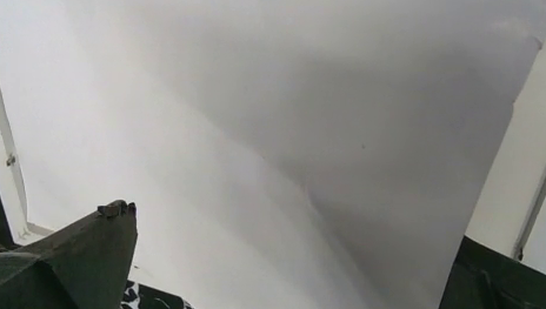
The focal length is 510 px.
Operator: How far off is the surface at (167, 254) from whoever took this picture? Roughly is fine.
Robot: 0.34 meters
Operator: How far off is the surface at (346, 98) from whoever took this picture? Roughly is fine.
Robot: 0.24 meters
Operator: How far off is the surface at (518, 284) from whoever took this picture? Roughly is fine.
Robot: 0.08 meters
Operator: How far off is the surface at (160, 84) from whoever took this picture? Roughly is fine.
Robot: 0.27 meters
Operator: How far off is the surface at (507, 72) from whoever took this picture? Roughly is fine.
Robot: 0.22 meters
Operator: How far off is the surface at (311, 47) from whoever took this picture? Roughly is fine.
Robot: 0.23 meters
